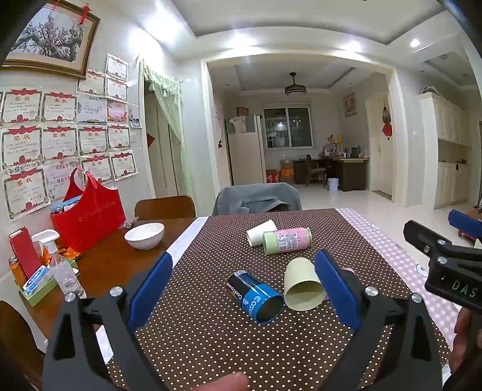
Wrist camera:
Prompt: Teleop here, how wide is the pink-and-green cup at [286, 239] so I can set the jaws, in mm?
Response: 64

Prompt: What depth does the camera see the blue cup at [255, 296] at, in mm?
Response: 287

Prompt: Which sits in front relative to the camera, the pink-and-green cup at [286, 239] or the red bag?
Response: pink-and-green cup

Prompt: Checking: how far is the brown dotted tablecloth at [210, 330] from my camera right now, in mm?
Response: 275

